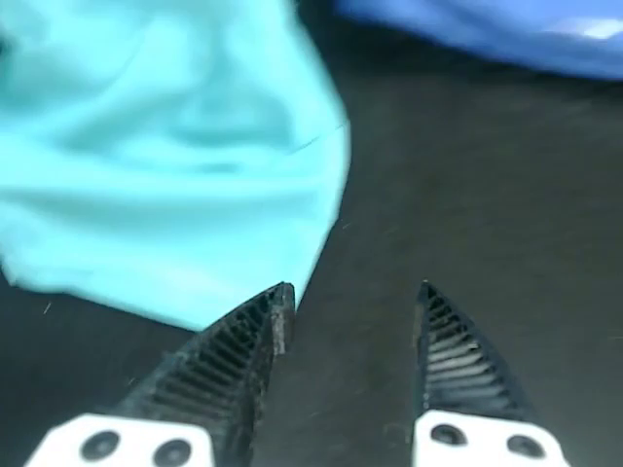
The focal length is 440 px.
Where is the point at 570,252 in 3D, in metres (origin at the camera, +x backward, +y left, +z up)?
(-0.227, -0.135, -0.013)

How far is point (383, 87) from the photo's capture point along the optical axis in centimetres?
20.1

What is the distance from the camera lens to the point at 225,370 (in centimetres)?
9.7

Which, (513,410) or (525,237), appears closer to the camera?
(513,410)

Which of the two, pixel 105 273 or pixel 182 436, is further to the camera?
pixel 105 273

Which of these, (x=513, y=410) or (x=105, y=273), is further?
(x=105, y=273)

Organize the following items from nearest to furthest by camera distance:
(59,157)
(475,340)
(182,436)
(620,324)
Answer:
(182,436), (475,340), (59,157), (620,324)

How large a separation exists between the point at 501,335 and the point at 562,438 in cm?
7.1

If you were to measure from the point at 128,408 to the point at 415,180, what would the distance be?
16.0cm

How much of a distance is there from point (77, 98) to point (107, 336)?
0.338 feet

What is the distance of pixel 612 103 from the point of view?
222mm

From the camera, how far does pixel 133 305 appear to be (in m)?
0.197

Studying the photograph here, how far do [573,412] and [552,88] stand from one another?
17.0 cm

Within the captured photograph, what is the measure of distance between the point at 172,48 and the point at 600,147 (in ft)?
0.690

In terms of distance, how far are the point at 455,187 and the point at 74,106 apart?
0.569ft

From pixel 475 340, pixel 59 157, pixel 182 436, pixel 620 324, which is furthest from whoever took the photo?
pixel 620 324

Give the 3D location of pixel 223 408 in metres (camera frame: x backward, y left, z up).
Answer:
(-0.087, 0.016, -0.035)

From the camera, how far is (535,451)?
0.075m

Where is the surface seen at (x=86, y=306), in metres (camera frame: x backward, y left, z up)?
(-0.194, 0.096, -0.035)

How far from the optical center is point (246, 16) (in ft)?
0.626

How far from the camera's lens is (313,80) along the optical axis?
0.647 feet

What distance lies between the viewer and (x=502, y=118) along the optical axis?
0.694 ft

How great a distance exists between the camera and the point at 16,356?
0.191m
